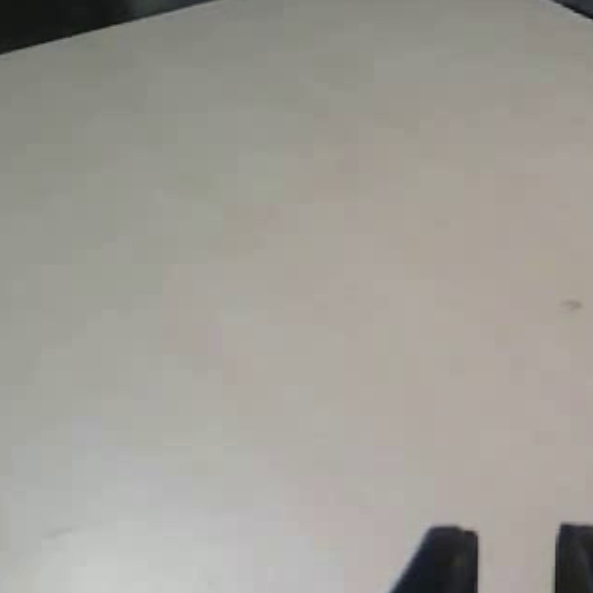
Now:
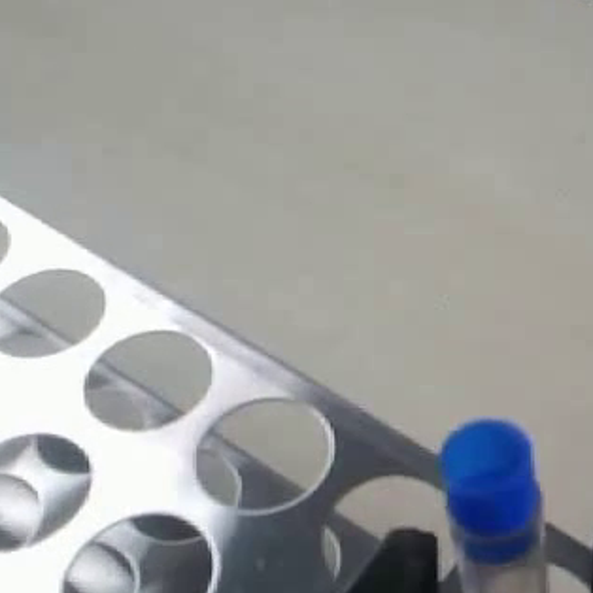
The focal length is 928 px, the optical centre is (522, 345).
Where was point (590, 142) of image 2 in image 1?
out of view
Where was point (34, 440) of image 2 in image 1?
out of view
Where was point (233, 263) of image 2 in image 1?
out of view
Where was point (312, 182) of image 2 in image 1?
out of view
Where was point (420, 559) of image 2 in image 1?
on the gripper
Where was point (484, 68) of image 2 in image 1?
out of view
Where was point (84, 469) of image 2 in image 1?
out of view
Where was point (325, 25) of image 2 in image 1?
out of view
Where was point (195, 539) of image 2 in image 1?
out of view
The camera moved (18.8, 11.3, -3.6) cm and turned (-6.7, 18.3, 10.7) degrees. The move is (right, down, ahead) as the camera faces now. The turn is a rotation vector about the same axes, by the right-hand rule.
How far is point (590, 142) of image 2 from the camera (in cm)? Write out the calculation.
In image 1: out of view, so can't triangulate
Depth ~ 36.3 cm
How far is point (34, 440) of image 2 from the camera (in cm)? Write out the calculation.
In image 1: out of view, so can't triangulate
Depth ~ 15.2 cm
